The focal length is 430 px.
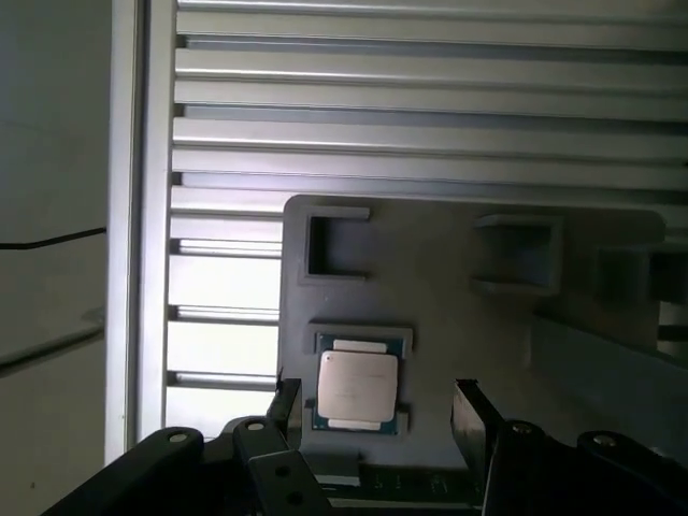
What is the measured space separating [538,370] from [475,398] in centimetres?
12.2

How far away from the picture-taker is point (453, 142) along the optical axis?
245 mm

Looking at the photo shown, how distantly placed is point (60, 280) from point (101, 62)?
574mm

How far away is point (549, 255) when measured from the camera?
0.666 feet

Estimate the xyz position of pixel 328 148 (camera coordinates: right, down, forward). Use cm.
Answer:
(-1.0, -6.6, 24.7)

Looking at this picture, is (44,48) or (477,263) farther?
(44,48)

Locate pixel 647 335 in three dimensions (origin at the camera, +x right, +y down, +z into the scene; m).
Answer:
(0.175, 0.042, 0.243)

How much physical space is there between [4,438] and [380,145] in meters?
1.392

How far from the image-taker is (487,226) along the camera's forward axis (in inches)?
8.90

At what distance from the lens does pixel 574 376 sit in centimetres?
19.1

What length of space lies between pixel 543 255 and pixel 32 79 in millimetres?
1345

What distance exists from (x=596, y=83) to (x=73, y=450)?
138.3 cm

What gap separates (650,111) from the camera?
0.242 metres

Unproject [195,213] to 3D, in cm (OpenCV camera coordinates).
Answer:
(-8.8, -2.9, 25.0)

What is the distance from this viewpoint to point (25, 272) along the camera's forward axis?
1104 millimetres

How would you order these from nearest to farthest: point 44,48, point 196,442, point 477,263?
1. point 196,442
2. point 477,263
3. point 44,48

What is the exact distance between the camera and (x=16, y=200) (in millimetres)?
1097

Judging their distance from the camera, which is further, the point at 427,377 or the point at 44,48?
the point at 44,48

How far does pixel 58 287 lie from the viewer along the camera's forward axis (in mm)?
1105

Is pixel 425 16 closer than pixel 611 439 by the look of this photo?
No

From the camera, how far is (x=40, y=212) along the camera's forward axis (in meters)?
1.098

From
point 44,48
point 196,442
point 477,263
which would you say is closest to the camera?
point 196,442

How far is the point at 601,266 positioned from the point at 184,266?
239mm
